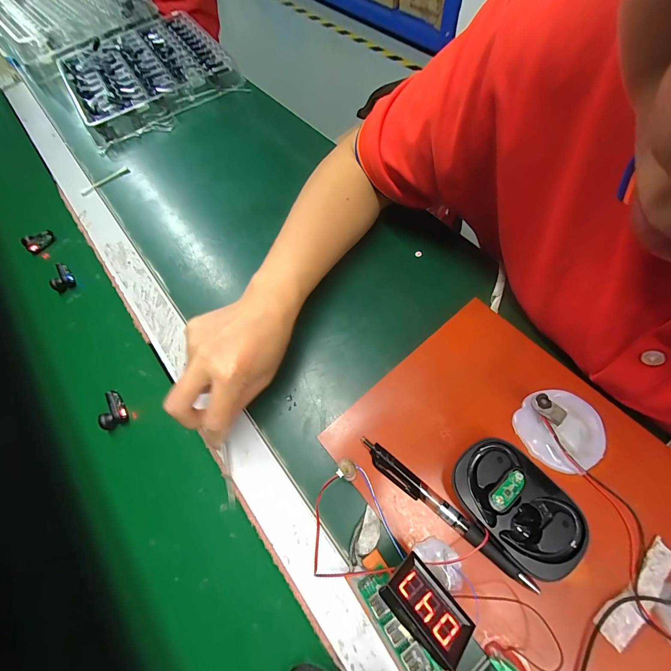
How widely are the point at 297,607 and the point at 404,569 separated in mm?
104

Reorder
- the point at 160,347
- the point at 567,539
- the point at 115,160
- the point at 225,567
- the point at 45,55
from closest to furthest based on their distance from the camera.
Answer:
the point at 567,539 → the point at 225,567 → the point at 160,347 → the point at 115,160 → the point at 45,55

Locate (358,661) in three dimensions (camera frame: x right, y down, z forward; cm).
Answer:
(1.6, 22.8, 22.7)

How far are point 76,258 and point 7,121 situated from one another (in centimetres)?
33.3

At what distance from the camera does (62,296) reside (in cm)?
38.6

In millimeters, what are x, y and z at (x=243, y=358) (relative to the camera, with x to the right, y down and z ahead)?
(-72, 18, 252)

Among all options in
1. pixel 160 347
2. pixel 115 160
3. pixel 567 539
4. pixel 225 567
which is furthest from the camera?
pixel 115 160

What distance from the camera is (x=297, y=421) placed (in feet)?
0.990

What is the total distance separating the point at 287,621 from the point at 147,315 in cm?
31.4

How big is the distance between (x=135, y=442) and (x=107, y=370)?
8.5cm

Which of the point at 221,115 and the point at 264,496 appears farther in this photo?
the point at 221,115

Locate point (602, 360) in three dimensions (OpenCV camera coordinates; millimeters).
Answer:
(204, 19, 248)

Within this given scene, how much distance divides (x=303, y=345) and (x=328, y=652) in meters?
0.237

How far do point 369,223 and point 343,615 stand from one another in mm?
348

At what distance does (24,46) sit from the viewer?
52.8 cm

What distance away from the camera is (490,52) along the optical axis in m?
0.195

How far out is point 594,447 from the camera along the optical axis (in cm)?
24.9

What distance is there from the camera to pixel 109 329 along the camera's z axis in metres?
0.357

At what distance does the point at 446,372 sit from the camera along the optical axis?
28.7 cm

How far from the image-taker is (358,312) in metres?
0.344

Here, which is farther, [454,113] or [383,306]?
[383,306]

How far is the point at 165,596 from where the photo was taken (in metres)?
0.255

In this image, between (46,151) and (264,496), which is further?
(46,151)
